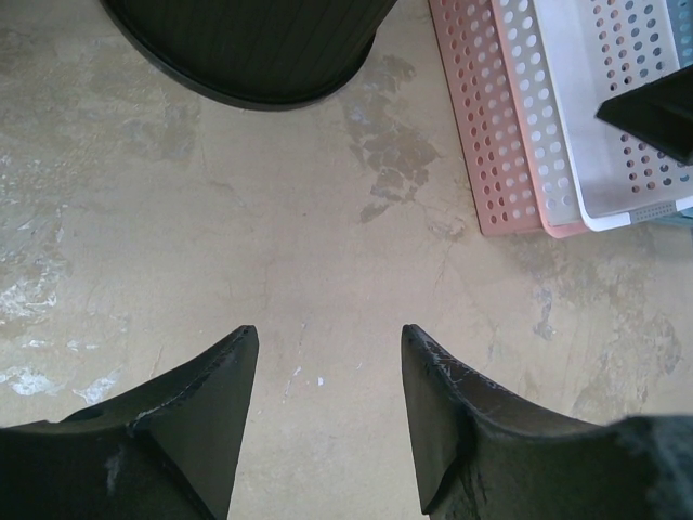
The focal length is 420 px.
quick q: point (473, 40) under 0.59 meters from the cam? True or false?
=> True.
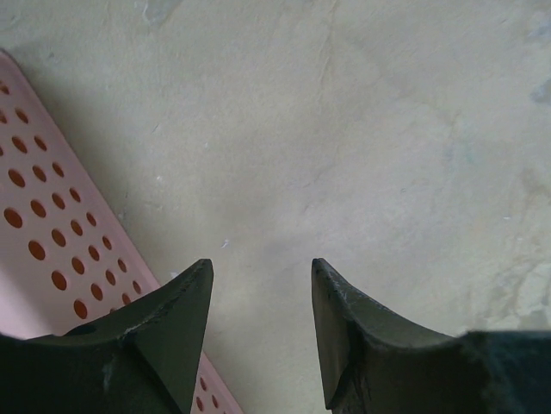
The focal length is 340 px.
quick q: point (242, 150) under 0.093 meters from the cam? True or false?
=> False.
